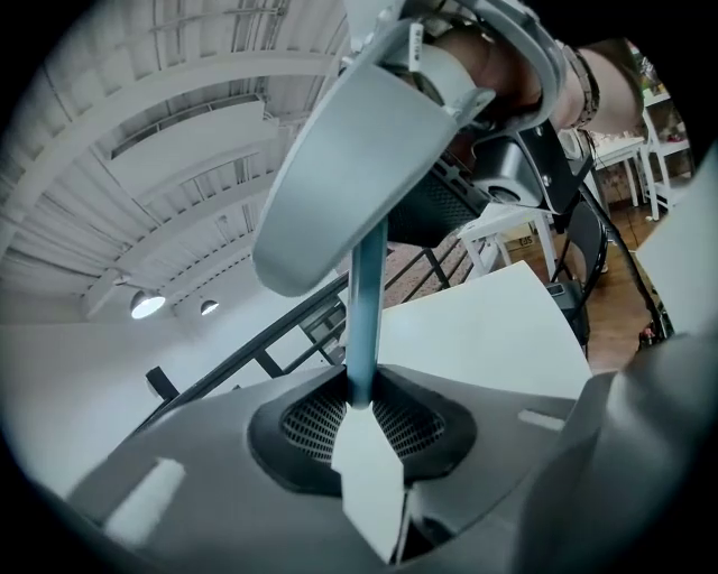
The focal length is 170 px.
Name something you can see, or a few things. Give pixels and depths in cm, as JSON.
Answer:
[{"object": "teal knife", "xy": [367, 304], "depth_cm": 7.2}]

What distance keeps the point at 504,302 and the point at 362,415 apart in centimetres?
43.5

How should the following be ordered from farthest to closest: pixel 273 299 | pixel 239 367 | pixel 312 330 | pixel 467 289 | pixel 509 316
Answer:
pixel 312 330 > pixel 273 299 > pixel 239 367 > pixel 467 289 > pixel 509 316

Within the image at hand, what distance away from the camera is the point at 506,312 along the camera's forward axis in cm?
31.7

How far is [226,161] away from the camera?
4.183 ft

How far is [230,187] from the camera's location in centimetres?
204.7

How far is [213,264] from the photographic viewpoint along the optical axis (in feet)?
10.765

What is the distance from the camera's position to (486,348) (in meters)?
0.281

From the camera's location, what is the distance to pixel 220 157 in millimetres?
1196

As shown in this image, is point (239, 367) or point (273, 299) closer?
point (239, 367)

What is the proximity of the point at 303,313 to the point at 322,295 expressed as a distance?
0.142 meters

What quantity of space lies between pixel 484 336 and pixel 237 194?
3149 mm

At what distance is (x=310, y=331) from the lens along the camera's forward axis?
19.513 ft

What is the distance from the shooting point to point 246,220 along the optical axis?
10.617ft

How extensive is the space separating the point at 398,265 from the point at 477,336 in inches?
167.16

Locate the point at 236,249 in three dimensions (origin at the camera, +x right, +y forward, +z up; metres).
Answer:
(-3.004, 3.579, 0.830)

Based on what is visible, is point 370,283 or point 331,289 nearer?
point 370,283

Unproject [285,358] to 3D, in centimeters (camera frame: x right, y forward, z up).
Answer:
(-240.1, 502.7, -246.3)
